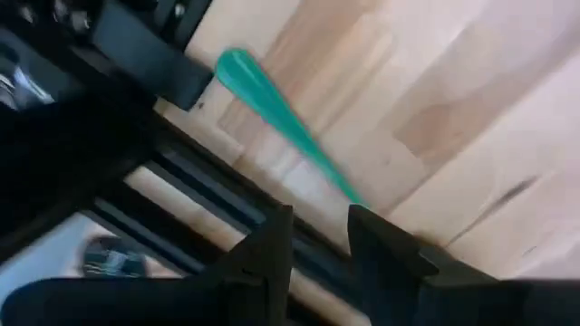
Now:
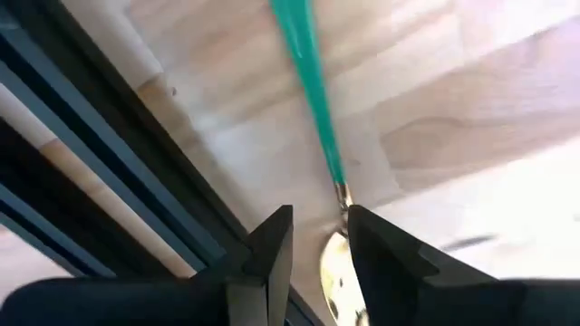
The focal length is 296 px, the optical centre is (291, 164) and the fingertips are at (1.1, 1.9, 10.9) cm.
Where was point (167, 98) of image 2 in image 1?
[251, 164]
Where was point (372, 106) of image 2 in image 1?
[381, 117]
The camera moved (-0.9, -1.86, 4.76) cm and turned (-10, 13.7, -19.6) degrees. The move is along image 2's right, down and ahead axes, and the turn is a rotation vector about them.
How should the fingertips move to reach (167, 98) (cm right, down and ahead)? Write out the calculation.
Match in image 1: (251, 164)
Lens distortion: small
With the camera's turn undone = (251, 164) rotated by (10, -13.7, 19.6) degrees = (187, 83)
Parallax in x = 187 - 167 = 20 px
Pixels from centre = 187 - 291 = -104 px
Depth = (focal length * move right - pixels from centre * move ahead) / parallax = (296 * (-0.9) - (-104) * 4.76) / 20 = (-266.4 - (-495.04)) / 20 = 228.64 / 20 = 11.4 cm
Right of the camera = (x - centre x) * depth / focal length = (167 - 291) * 11.4 / 296 = -4.8 cm
Down from the camera = (y - centre y) * depth / focal length = (98 - 164) * 11.4 / 296 = -2.5 cm
From the fingertips = (right, down, depth) - fingertips = (-4.8, -2.5, 11.4) - (1.1, 1.9, 10.9) = (-5.9, -4.4, 0.5) cm
Between the fingers? no
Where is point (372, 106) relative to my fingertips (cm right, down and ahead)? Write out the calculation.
Match in image 1: (381, 117)
Lens distortion: small
With the camera's turn undone = (381, 117) rotated by (10, -13.7, 19.6) degrees = (329, 88)
Parallax in x = 329 - 372 = -43 px
Pixels from centre = 329 - 291 = 38 px
Depth = (focal length * move right - pixels from centre * move ahead) / parallax = (296 * (-0.9) - 38 * 4.76) / (-43) = (-266.4 - 180.88) / (-43) = -447.28 / (-43) = 10.4 cm
Right of the camera = (x - centre x) * depth / focal length = (372 - 291) * 10.4 / 296 = 2.8 cm
Down from the camera = (y - centre y) * depth / focal length = (106 - 164) * 10.4 / 296 = -2.0 cm
From the fingertips = (right, down, depth) - fingertips = (2.8, -2.0, 10.4) - (1.1, 1.9, 10.9) = (1.7, -3.9, -0.5) cm
Between the fingers? no
